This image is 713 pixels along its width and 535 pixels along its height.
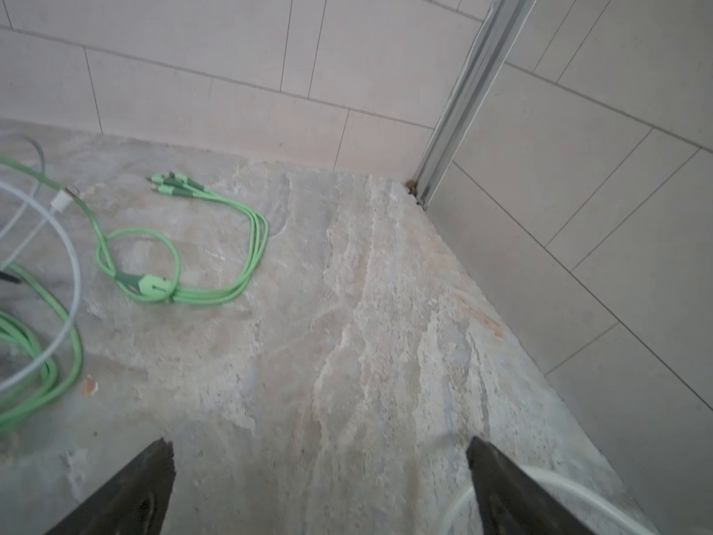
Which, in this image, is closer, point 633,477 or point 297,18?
point 633,477

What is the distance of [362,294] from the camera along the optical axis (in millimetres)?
276

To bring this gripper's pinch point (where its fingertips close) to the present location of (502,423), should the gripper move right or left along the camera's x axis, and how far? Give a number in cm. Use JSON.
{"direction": "right", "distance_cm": 11.8}

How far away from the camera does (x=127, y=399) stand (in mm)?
148

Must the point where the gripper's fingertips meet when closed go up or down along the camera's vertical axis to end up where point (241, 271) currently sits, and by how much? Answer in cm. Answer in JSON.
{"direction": "up", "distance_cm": 5.3}

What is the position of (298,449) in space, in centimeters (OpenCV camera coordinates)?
(-3.4, 9.8, 16.3)

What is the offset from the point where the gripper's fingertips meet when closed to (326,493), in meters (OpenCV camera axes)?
(-0.003, 0.057, 0.063)

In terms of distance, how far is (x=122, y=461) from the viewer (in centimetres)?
12.9

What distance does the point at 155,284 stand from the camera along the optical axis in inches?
7.64

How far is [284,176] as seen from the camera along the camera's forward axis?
15.33 inches

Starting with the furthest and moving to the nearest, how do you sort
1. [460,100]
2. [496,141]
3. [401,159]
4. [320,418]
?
1. [401,159]
2. [460,100]
3. [496,141]
4. [320,418]

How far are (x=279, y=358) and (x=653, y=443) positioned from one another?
309 millimetres

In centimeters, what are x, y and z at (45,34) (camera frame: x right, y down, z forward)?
(-31.9, -22.5, 28.6)

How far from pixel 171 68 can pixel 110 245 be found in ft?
0.77

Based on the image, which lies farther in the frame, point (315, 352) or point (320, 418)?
point (315, 352)

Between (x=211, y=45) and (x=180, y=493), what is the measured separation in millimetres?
408

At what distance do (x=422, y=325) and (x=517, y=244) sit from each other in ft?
0.64

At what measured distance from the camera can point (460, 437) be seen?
0.678 feet

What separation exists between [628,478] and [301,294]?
31.5cm

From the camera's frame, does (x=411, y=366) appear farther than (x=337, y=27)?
No

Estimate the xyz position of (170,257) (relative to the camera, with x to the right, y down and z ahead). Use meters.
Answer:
(-0.153, -0.007, 0.229)

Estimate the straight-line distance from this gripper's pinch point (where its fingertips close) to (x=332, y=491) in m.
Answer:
0.09

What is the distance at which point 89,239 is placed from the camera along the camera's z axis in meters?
0.21

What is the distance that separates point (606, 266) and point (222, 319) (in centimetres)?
34.5

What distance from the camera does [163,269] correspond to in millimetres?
219

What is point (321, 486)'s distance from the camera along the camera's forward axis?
15.5cm

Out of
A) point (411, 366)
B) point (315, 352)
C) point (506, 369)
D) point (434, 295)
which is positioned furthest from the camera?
point (434, 295)
